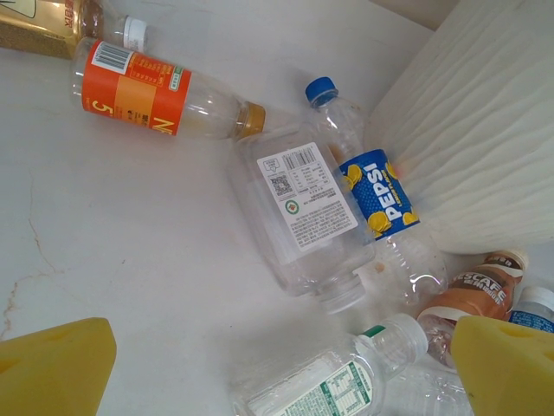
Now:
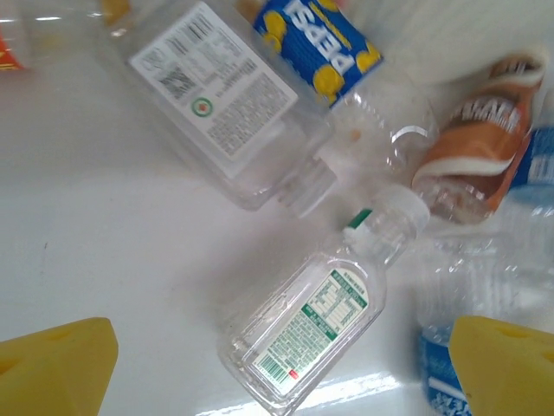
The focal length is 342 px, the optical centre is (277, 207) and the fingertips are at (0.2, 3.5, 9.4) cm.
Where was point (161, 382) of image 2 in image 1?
out of view
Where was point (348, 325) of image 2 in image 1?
[351, 414]
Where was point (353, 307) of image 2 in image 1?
[359, 399]
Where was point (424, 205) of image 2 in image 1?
[425, 338]
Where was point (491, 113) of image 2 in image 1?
[485, 286]
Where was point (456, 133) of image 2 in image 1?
[457, 292]
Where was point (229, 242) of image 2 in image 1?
[263, 314]
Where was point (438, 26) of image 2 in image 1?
[462, 214]
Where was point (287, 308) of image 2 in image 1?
[310, 379]
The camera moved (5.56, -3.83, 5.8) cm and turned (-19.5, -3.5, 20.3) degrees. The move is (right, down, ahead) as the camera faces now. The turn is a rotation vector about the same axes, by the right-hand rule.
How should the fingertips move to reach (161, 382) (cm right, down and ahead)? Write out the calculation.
Same point in image 1: out of view, so can't triangulate
Estimated depth ≈ 22.9 cm
Right of the camera ≈ -7.9 cm
Down from the camera ≈ 11.9 cm
Offset = (right, down, depth) - fingertips = (-7.9, 11.9, 22.9) - (0.2, 3.5, 9.4) = (-8.1, 8.4, 13.5) cm
If I closed now, would that point be between the fingertips? no
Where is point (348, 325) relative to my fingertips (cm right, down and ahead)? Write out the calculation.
Same point in image 1: (351, 414)
Lens distortion: small
With the camera's turn undone = (351, 414) rotated by (19.5, 3.5, -20.3) degrees = (405, 246)
Disparity in y = 246 - 325 = -79 px
Pixels from centre = 246 - 207 = 39 px
Depth = (focal length × move down - pixels from centre × move ahead) / disparity = (342 × (-3.83) - 39 × 5.8) / (-79) = (-1309.86 - 226.2) / (-79) = -1536.06 / (-79) = 19.4 cm
Right of the camera = (x - centre x) × depth / focal length = (348 - 277) × 19.4 / 342 = 4.0 cm
Down from the camera = (y - centre y) × depth / focal length = (325 - 207) × 19.4 / 342 = 6.7 cm
Offset = (right, down, depth) - fingertips = (4.0, 6.7, 19.4) - (0.2, 3.5, 9.4) = (3.8, 3.2, 10.0) cm
If I closed now, would that point be between the fingertips? no
